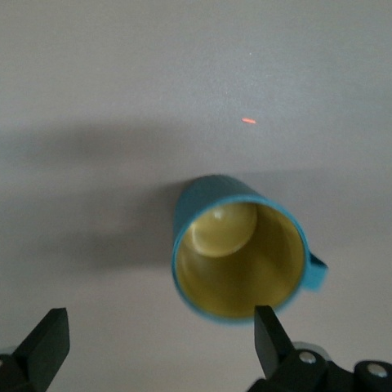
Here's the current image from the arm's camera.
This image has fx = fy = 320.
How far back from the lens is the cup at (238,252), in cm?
approx. 28.6 centimetres

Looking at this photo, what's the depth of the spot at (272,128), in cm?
approx. 26.7 centimetres

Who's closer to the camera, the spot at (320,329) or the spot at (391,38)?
the spot at (391,38)

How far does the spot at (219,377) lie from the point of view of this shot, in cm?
approx. 32.3 centimetres

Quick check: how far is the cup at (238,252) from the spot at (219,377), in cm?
approx. 14.1 centimetres

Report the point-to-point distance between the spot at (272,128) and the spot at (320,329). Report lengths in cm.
approx. 20.6 centimetres

